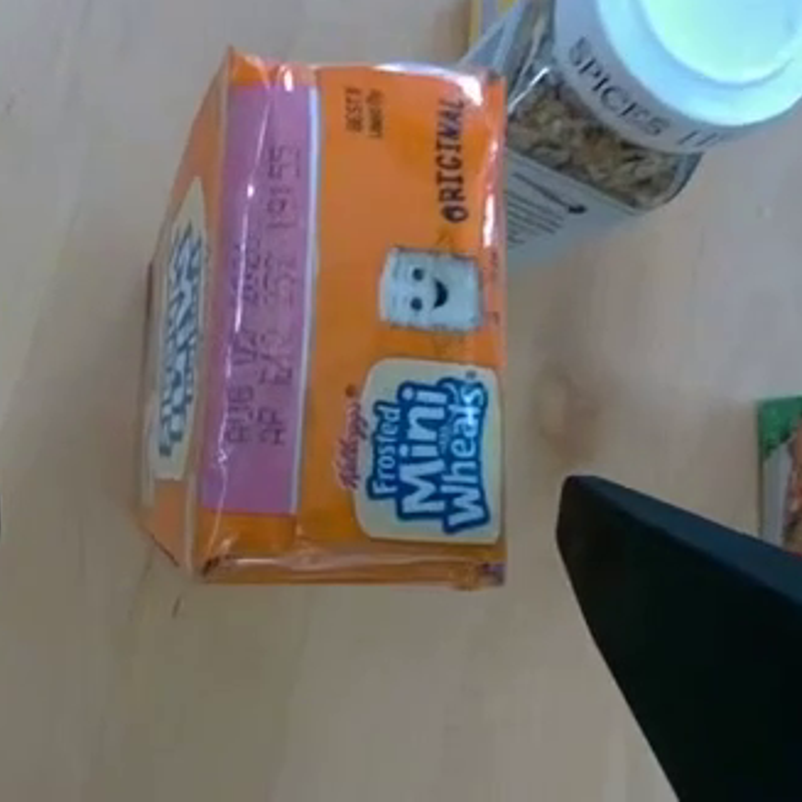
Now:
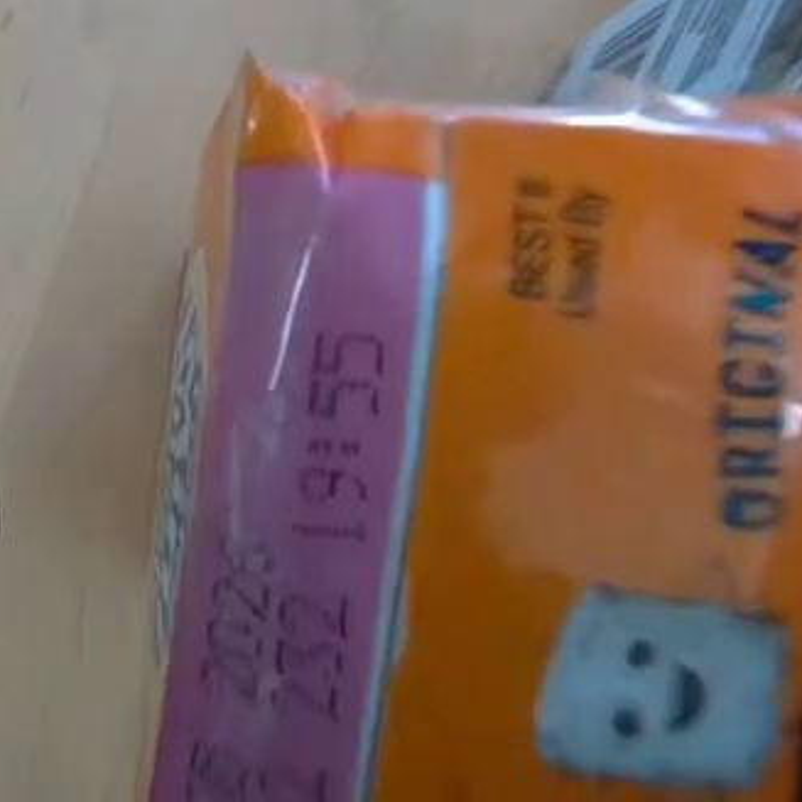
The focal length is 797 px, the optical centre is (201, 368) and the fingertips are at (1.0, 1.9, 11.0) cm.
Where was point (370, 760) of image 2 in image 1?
[310, 320]
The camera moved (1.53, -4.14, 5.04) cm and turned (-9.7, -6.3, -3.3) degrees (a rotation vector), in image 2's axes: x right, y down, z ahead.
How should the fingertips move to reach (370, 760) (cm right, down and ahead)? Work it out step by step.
In image 1: (310, 320)
Lens distortion: small
Corrected for the turn = (310, 320) rotated by (9.7, 6.3, 3.3) degrees = (412, 189)
Disparity in y = 189 - 760 = -571 px
Pixels from centre = 189 - 368 = -179 px
Depth = (focal length * move down - pixels from centre * move ahead) / disparity = (797 * (-4.14) - (-179) * 5.04) / (-571) = (-3299.58 - (-902.16)) / (-571) = -2397.42 / (-571) = 4.2 cm
Right of the camera = (x - centre x) * depth / focal length = (370 - 201) * 4.2 / 797 = 0.9 cm
Down from the camera = (y - centre y) * depth / focal length = (760 - 368) * 4.2 / 797 = 2.1 cm
From the fingertips = (right, down, depth) - fingertips = (0.9, 2.1, 4.2) - (1.0, 1.9, 11.0) = (-0.1, 0.2, -6.8) cm
Is that point where the fingertips would close? no
